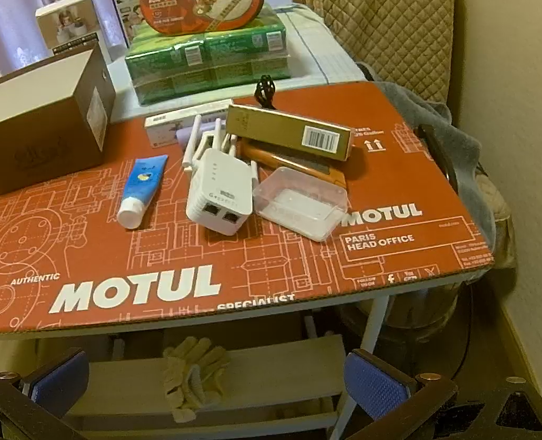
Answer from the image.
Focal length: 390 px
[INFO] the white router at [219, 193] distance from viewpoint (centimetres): 37.3
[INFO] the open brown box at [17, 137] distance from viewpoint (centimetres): 45.5
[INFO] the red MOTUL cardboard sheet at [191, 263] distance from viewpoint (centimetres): 37.8
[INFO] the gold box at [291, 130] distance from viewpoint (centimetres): 43.4
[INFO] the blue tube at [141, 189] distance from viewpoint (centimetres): 44.4
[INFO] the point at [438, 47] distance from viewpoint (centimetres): 96.4
